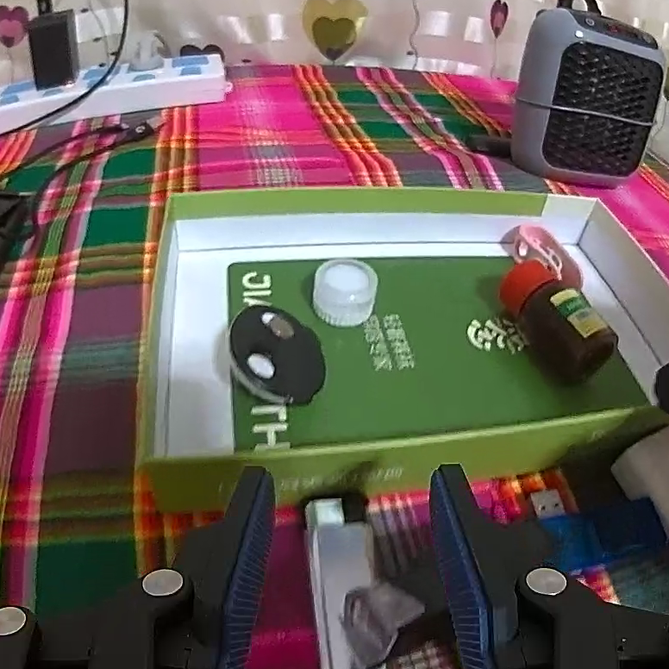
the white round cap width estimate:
1.0 inches.
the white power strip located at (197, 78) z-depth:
15.5 inches.
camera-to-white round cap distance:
8.9 inches.
